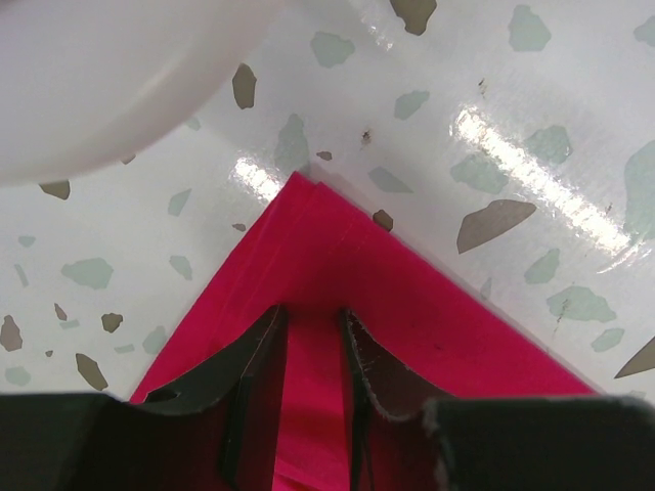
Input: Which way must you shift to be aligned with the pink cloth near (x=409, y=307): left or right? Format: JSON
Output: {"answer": "right"}
